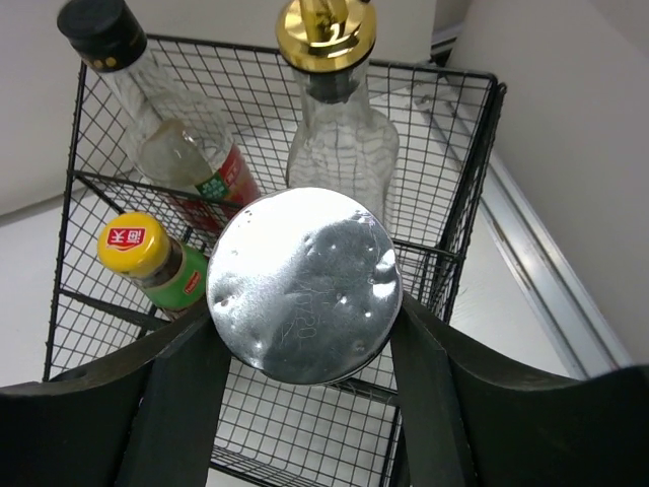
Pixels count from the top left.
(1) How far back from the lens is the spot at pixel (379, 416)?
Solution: 7.1 cm
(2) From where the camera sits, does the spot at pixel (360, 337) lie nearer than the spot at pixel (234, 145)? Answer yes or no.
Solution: yes
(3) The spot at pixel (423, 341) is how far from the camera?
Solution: 9.4 cm
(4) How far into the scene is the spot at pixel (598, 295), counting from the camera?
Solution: 38.5 cm
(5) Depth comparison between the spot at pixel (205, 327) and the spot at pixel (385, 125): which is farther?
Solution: the spot at pixel (385, 125)
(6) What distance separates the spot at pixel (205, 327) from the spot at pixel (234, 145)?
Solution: 18.1 cm
